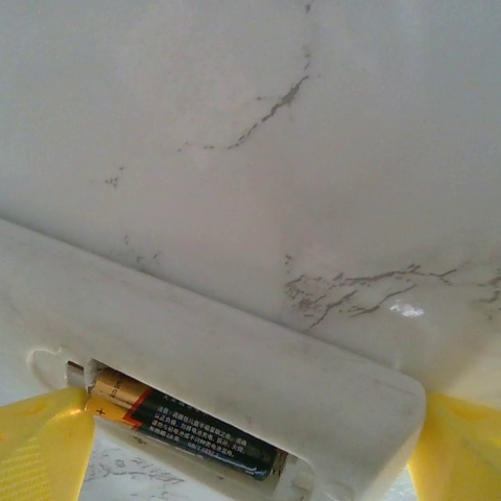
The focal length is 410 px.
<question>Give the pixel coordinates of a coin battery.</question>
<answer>Not found.</answer>
